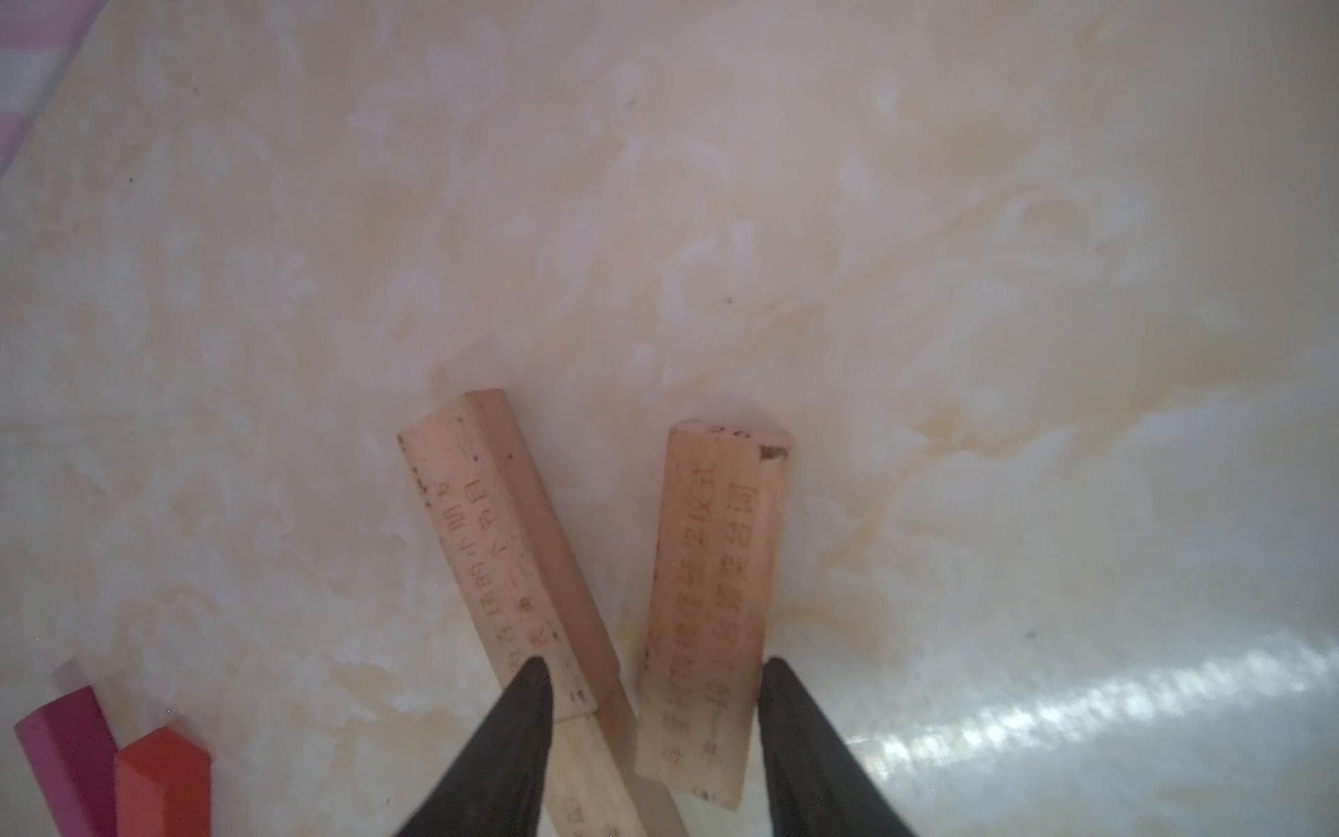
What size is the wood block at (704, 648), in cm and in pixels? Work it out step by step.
Physical size ≈ 7.2 cm
Edges: (686, 791), (732, 427)
Apparent size = √((732 - 686)² + (791 - 427)²) = 367 px
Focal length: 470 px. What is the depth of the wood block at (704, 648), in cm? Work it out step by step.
Distance from the camera = focal length × physical size / apparent size = 470 × 7.2 / 367 = 9.2 cm
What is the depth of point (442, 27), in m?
0.11
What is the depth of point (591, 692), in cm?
10.7
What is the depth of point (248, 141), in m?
0.14
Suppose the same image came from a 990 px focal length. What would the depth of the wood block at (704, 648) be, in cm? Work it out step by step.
Distance from the camera = focal length × physical size / apparent size = 990 × 7.2 / 367 = 19.4 cm
